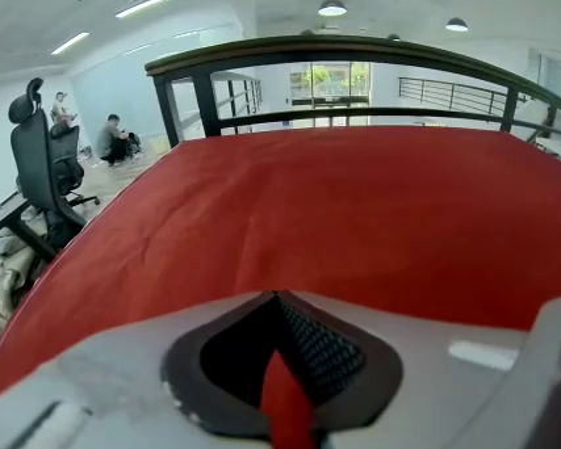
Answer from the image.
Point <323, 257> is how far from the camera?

18.0 cm

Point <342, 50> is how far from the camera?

45.7 cm

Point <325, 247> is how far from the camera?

18.9 cm

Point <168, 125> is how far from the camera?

58.3 cm

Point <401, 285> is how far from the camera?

15.0 cm

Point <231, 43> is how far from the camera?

42.4 cm

